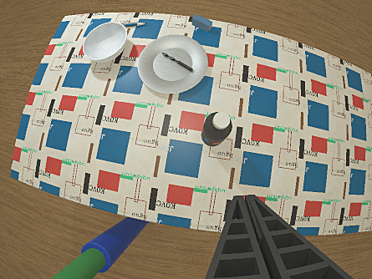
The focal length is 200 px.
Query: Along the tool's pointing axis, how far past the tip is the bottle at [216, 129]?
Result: 27 cm
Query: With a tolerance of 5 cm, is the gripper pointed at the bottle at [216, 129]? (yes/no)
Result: yes
